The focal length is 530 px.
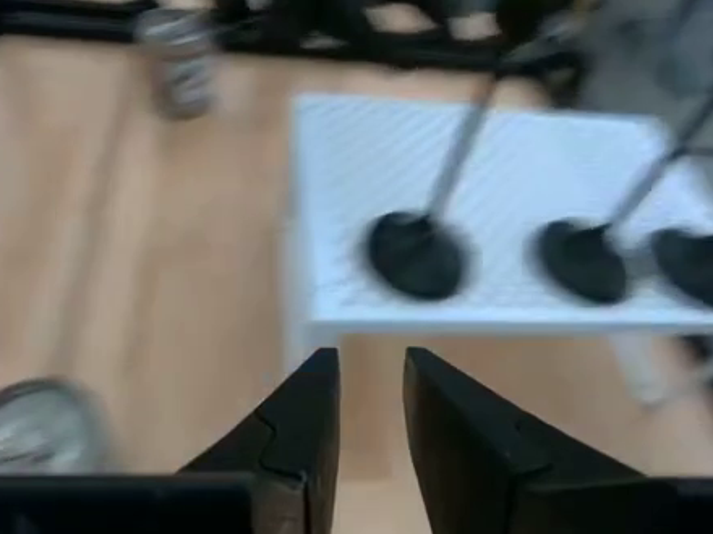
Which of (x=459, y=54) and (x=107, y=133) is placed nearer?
(x=107, y=133)

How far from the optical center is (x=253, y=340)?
42.3cm

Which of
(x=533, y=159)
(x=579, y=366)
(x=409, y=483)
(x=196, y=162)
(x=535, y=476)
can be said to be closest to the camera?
(x=535, y=476)

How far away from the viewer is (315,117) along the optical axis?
0.40m

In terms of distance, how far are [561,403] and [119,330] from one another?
366 mm

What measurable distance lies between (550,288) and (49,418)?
0.30 m

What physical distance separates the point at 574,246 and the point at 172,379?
29.7 cm

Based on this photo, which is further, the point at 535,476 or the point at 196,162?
the point at 196,162

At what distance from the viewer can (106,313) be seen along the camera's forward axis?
1.350 feet

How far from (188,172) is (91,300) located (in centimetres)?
17.9

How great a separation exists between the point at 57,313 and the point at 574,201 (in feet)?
1.34

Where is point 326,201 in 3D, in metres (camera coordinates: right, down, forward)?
(-0.020, -0.043, 0.344)

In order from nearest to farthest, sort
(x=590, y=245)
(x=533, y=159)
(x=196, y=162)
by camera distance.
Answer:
(x=590, y=245), (x=533, y=159), (x=196, y=162)

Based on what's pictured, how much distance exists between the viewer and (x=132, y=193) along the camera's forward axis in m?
0.50

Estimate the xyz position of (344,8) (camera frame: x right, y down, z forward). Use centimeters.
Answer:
(-0.7, -13.8, 28.1)

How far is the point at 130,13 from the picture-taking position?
2.237ft

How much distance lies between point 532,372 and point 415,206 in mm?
198

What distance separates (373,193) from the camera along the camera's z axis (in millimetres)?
359

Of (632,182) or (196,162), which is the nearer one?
(632,182)

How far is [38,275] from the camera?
42.1 cm

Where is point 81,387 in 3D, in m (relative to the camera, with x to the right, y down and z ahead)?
(-0.203, 0.089, 0.368)

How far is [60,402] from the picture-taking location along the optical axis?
0.895 ft

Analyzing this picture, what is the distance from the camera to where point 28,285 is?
1.357 feet
